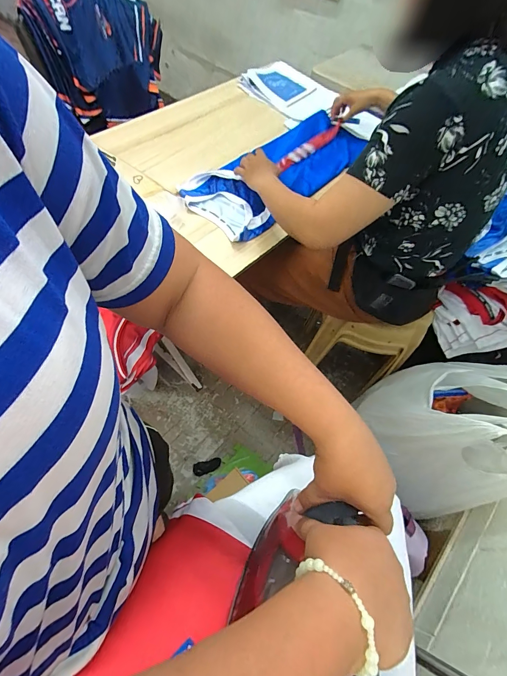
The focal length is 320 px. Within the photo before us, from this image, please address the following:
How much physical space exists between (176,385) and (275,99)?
1.070 m

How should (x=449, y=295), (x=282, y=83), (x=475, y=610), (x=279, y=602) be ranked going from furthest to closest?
(x=282, y=83) → (x=449, y=295) → (x=475, y=610) → (x=279, y=602)

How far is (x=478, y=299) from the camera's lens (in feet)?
3.027

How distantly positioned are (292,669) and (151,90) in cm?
166.6

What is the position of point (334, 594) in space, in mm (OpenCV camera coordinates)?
(53, 169, 200)

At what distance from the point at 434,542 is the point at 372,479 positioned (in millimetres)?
871

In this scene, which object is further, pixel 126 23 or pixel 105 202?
pixel 126 23

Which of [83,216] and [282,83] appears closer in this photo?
[83,216]

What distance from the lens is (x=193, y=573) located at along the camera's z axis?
0.343 meters

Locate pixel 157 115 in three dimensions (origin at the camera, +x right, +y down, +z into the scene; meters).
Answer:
(-0.315, -0.711, 1.057)

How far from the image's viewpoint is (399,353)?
3.325 feet

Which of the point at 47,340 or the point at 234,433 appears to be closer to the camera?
the point at 47,340

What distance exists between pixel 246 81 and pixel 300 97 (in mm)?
191

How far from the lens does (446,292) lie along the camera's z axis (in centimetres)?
93.5

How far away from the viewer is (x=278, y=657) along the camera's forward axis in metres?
0.163

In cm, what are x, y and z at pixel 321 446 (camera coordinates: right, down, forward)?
(6.2, 10.3, 29.4)

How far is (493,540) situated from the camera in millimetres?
703

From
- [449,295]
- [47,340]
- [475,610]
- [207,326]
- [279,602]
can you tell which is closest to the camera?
[47,340]

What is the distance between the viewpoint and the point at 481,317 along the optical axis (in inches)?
37.03

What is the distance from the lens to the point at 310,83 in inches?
45.71

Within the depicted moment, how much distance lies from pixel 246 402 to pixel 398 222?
822 mm

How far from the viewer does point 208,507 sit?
0.419 metres

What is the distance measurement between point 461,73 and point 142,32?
47.41 inches
